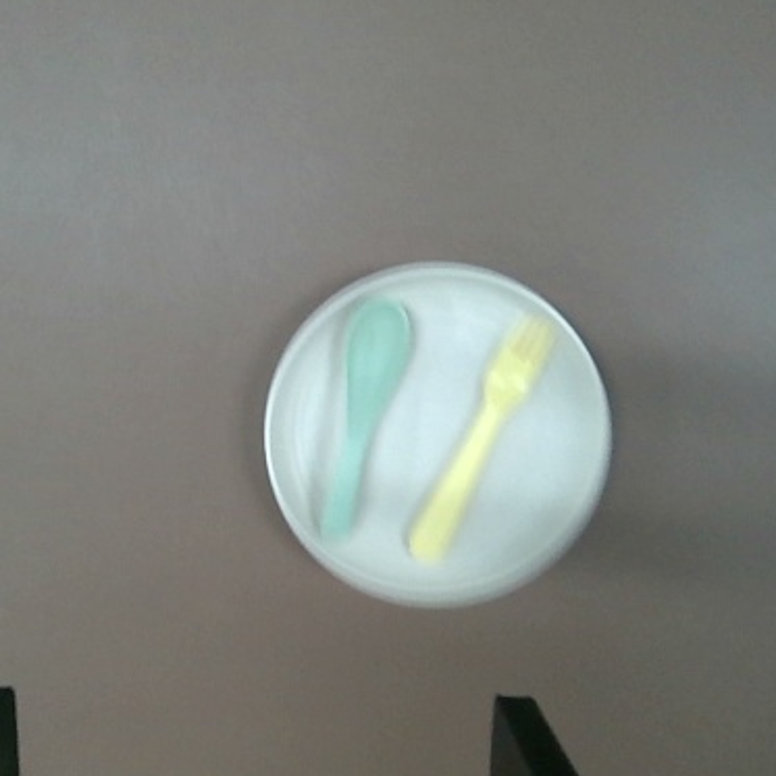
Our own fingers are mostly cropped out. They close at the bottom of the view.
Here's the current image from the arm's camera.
does the gripper need to shift left to line up with the spoon at x=379, y=323
Format: JSON
Answer:
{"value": false}
In the direction the fingers point, how far is the spoon at x=379, y=323 ahead of the jaws? (in cm) Roughly is fine. Format: JSON
Answer:
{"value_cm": 32}
Is the plate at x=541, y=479 on the left or right of the gripper as seen in the photo? Format: JSON
Answer:
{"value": "right"}
How far is it, along the gripper's heading, from the fingertips to the plate? (in cm) Roughly is fine. Format: JSON
Answer:
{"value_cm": 32}
